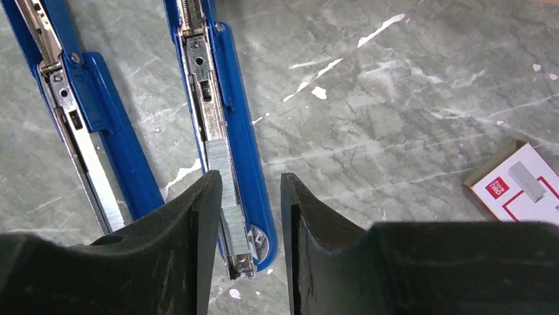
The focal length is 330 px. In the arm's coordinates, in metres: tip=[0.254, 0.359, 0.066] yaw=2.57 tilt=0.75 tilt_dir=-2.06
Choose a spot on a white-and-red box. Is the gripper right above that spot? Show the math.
White-and-red box: pixel (517, 185)
Spot straight below the gripper: (260, 160)
Offset right in the image ≈ 0.145 m
Offset up in the image ≈ -0.013 m
Image right, in the arm's axes = (cos(yaw), sin(yaw)) = (cos(2.57), sin(2.57)) = (-0.841, 0.541)
Image up, in the arm's axes = (-sin(yaw), cos(yaw)) = (-0.541, -0.841)
Move = offset right * image right + offset up * image up = 0.145 * (-0.841, 0.541) + (-0.013) * (-0.541, -0.841) = (-0.115, 0.089) m
Target = tip + move = (0.254, 0.359) + (-0.115, 0.089) = (0.139, 0.448) m
Length of the move = sqrt((-0.115)^2 + 0.089^2) = 0.145 m
Lined up (within 0.02 m)? 0.145 >= 0.02, so no
